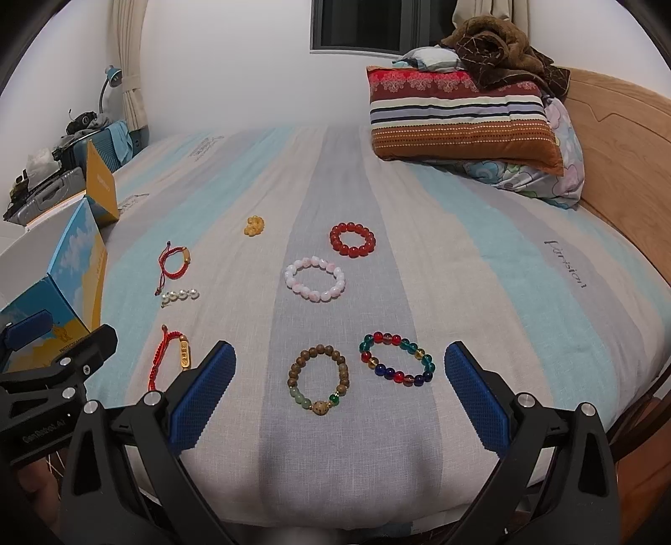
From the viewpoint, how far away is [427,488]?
0.14 metres

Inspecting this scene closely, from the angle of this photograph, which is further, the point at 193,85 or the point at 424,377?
the point at 193,85

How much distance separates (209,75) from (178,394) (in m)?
1.46

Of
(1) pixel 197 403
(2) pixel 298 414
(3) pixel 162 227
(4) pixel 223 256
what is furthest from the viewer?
(3) pixel 162 227

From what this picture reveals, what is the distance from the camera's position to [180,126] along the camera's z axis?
1.03m

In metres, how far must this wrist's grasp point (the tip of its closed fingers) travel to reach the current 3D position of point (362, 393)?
0.10

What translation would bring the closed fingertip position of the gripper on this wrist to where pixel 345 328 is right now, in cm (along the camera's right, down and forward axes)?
(0.2, 1.9, 12.7)

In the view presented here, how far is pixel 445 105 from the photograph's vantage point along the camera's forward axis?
0.67 m

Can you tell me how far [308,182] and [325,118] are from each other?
737 mm

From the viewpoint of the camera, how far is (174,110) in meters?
0.97

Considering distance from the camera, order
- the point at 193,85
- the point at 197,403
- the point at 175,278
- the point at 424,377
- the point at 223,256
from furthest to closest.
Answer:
the point at 193,85 → the point at 223,256 → the point at 175,278 → the point at 424,377 → the point at 197,403

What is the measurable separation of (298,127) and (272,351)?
3.743 ft

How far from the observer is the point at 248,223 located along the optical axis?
41.0 cm

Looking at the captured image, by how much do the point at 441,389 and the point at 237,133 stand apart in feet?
4.08

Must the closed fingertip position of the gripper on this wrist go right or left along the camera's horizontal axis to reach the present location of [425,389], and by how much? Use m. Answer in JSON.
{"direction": "right", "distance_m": 0.073}

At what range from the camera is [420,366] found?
0.22m

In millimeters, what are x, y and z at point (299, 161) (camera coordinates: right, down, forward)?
(-132, -342, 733)

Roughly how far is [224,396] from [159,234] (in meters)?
0.35

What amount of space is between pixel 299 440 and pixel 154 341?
0.18 meters

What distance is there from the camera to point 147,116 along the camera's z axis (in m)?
0.94

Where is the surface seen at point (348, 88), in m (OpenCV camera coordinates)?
(0.027, -0.883, 1.007)

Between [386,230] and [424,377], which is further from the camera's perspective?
[386,230]

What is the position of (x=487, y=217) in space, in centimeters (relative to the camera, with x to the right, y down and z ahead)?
(30.5, -11.8, 47.7)

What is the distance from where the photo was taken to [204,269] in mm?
311

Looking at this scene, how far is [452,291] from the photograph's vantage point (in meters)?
0.30

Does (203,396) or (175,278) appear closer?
(203,396)

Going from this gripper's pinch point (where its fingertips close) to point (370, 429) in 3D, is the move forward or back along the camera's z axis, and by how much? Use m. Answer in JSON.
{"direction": "forward", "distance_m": 0.048}
